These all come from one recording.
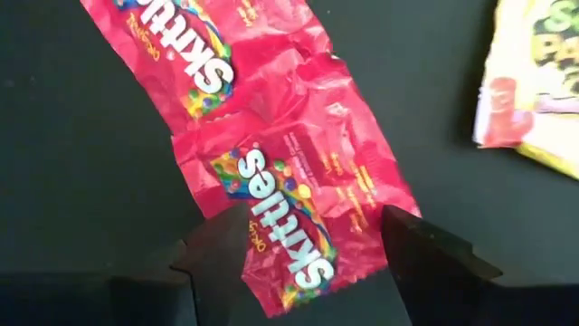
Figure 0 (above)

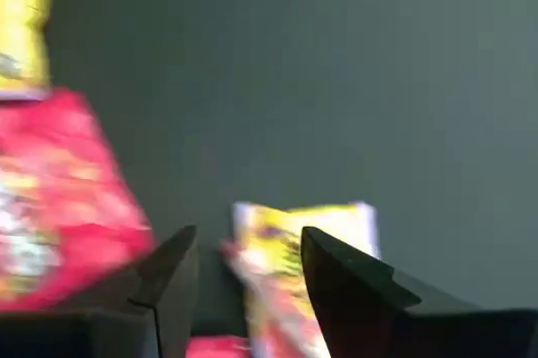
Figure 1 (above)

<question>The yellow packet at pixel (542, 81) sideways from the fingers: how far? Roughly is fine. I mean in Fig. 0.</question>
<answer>I'd say 0.08 m to the right.</answer>
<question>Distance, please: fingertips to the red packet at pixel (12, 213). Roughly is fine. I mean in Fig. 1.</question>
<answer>I'd put it at 0.10 m.</answer>
